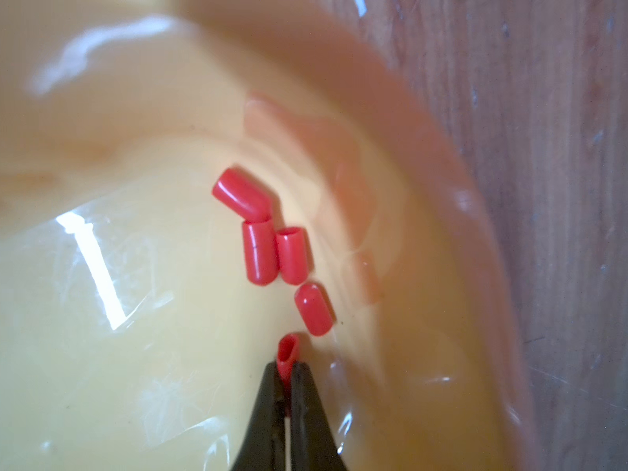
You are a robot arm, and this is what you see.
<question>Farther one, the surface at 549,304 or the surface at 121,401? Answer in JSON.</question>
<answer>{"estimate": "surface at 549,304"}</answer>
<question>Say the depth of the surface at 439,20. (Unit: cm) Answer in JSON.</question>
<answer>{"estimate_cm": 8.9}</answer>
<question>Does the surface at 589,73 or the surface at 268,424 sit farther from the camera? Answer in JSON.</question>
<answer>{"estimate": "surface at 589,73"}</answer>
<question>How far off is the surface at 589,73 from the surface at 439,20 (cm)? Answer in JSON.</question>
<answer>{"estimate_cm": 6.7}</answer>
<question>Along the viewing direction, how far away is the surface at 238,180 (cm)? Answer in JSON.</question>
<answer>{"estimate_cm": 8.3}</answer>
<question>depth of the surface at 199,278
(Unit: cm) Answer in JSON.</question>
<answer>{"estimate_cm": 9.0}</answer>
